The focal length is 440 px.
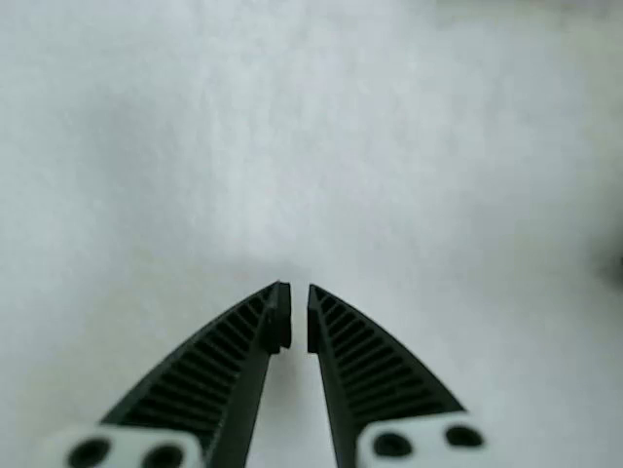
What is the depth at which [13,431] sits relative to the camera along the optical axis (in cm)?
16.9

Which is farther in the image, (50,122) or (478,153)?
(50,122)

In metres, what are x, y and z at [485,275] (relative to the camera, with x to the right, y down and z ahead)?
(0.053, 0.013, 0.135)

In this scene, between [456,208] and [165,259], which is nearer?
[456,208]

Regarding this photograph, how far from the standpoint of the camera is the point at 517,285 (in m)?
0.13

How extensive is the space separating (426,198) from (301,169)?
43 mm

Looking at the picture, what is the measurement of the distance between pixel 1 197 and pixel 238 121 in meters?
0.11

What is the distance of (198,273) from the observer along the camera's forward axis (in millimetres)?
158

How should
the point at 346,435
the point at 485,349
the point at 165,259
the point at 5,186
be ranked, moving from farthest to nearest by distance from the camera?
the point at 5,186 > the point at 165,259 > the point at 485,349 > the point at 346,435

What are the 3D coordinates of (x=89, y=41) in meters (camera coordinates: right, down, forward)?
(-0.090, -0.077, 0.178)

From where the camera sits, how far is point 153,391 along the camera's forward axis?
8.8cm

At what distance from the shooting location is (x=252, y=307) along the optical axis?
12.1cm

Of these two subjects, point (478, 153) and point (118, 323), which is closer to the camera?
point (478, 153)

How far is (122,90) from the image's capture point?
6.79 inches

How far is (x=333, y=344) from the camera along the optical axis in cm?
10.5

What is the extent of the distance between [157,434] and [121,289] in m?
0.10

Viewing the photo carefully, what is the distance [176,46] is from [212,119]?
0.03 metres

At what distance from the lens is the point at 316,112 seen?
15.2cm

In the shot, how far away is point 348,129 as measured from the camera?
0.15 meters

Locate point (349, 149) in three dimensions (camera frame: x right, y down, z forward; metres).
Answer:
(0.013, -0.028, 0.148)

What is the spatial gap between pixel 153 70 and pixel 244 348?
11.9 centimetres

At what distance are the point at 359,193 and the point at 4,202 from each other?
0.484 feet

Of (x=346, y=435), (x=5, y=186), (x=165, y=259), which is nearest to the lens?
(x=346, y=435)
